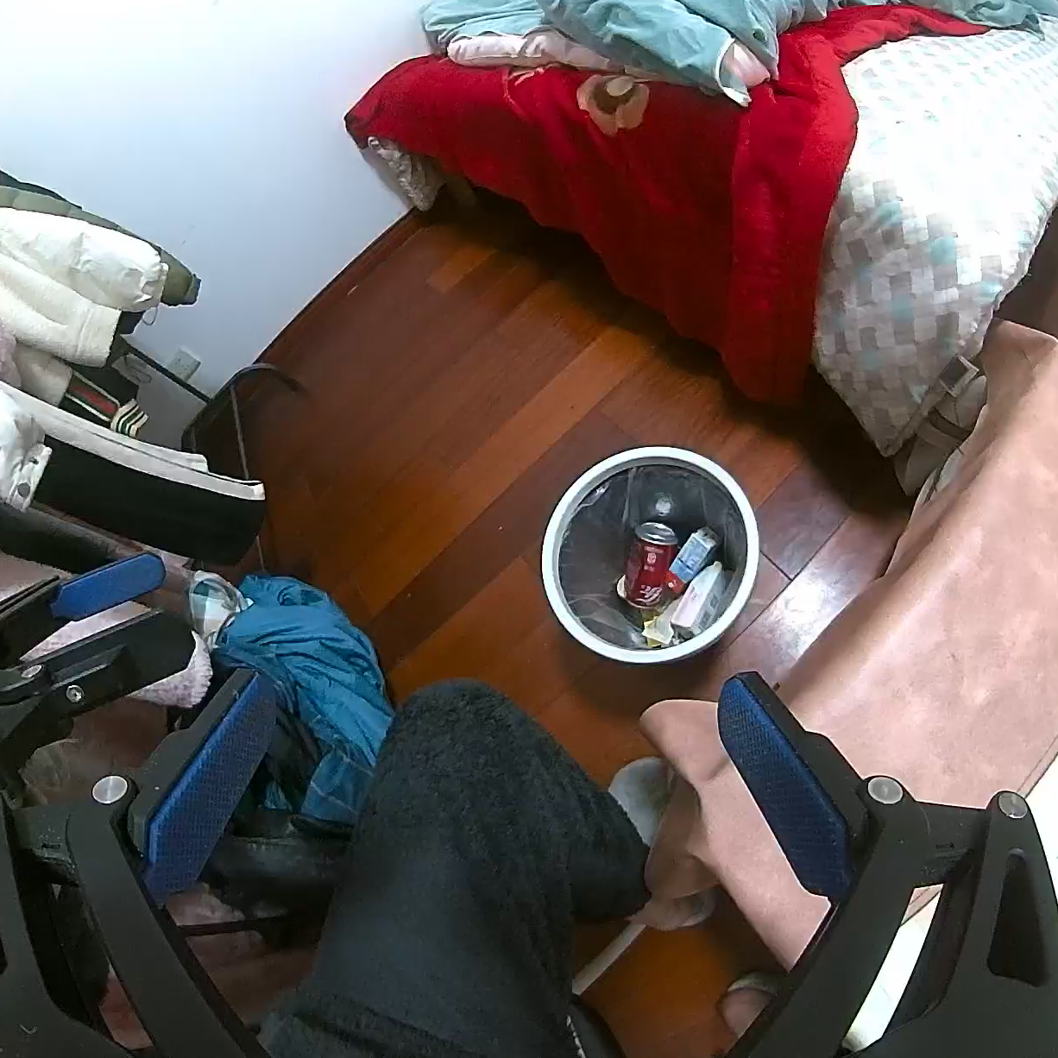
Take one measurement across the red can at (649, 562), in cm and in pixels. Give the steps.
Real size ≈ 12.2 cm
Endpoints: (637, 607), (661, 523)
Size in pixels = √((661 - 637)² + (607 - 523)²) = 87 px
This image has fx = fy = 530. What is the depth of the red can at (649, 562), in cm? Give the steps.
Depth = focal length · real size / size in pixels = 530 · 12.2 / 87 = 74.3 cm
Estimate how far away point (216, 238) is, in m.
1.212
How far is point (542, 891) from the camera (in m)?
0.346
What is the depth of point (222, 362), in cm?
149.2
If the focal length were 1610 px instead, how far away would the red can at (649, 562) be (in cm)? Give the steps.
Depth = focal length · real size / size in pixels = 1610 · 12.2 / 87 = 225.8 cm
